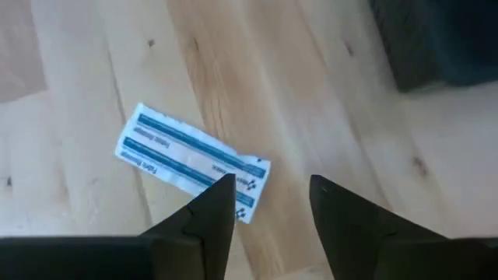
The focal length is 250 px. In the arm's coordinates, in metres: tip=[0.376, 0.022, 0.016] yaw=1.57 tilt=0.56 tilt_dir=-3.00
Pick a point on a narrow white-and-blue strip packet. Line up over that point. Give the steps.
Narrow white-and-blue strip packet: pixel (163, 145)
Going straight down, the gripper lands at: (273, 185)
Error right in the image ≈ -0.062 m
Error up in the image ≈ 0.023 m
Image right, in the arm's axes = (cos(yaw), sin(yaw)) = (cos(1.57), sin(1.57)) = (0.001, 1.000)
Image up, in the arm's axes = (-sin(yaw), cos(yaw)) = (-1.000, 0.001)
Move = error right × image right + error up × image up = -0.062 × (0.001, 1.000) + 0.023 × (-1.000, 0.001) = (-0.023, -0.062) m
Goal = tip + move = (0.376, 0.022) + (-0.023, -0.062) = (0.353, -0.040) m
Length of the move = √((-0.023)² + (-0.062)²) = 0.066 m
Lined up before moving (within 0.02 m)? 0.066 ≥ 0.02, so no
